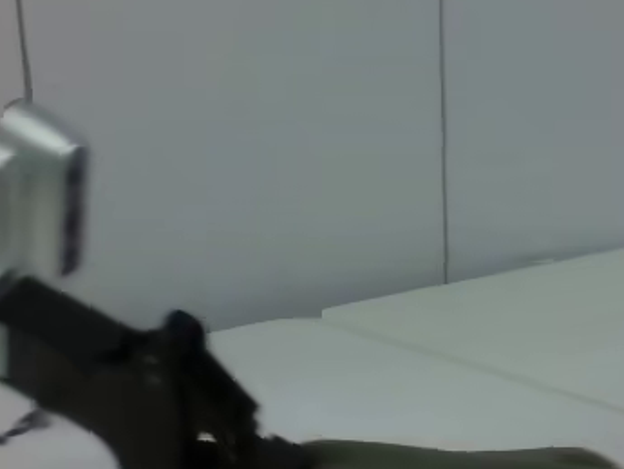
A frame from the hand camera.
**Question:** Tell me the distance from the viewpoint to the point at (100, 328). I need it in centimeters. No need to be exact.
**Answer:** 47 centimeters

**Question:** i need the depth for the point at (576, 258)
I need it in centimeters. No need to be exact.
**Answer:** 120 centimeters

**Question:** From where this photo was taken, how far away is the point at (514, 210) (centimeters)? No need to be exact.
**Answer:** 114 centimeters

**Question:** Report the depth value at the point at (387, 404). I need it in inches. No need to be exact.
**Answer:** 28 inches

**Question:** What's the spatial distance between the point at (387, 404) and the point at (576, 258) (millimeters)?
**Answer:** 558 millimeters

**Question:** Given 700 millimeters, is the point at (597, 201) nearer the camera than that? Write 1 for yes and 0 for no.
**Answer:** 0

